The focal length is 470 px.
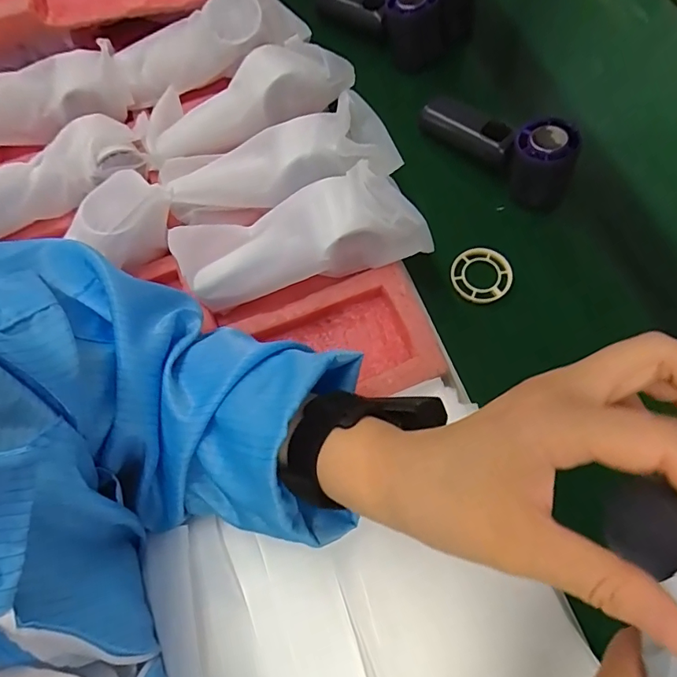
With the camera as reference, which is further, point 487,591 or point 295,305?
point 295,305

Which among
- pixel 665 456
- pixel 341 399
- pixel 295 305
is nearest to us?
pixel 665 456

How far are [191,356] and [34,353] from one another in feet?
0.325

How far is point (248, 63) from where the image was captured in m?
0.416

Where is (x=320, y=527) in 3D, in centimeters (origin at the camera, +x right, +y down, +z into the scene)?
(-1.1, 11.6, 29.1)

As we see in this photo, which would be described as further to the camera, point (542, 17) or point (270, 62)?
point (542, 17)

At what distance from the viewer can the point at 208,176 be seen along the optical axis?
398 millimetres

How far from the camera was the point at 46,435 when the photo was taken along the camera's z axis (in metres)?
0.211

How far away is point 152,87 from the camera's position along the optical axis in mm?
449

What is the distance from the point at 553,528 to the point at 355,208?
25.7cm

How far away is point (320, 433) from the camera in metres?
0.245

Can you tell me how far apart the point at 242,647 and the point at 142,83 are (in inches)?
18.67

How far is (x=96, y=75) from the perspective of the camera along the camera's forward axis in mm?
429

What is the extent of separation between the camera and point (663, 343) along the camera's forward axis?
7.06 inches

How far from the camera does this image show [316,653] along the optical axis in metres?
0.300

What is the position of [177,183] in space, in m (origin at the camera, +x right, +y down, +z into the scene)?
(-0.136, -0.131, 0.400)

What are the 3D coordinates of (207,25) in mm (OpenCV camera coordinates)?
(-115, -275, 418)

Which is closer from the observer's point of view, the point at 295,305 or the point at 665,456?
the point at 665,456

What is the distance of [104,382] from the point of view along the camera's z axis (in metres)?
0.259

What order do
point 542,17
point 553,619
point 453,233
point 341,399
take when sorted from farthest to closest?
point 542,17 → point 453,233 → point 553,619 → point 341,399

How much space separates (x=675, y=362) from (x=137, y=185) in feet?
1.228

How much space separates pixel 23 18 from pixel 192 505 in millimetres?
418

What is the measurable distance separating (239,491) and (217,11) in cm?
39.3
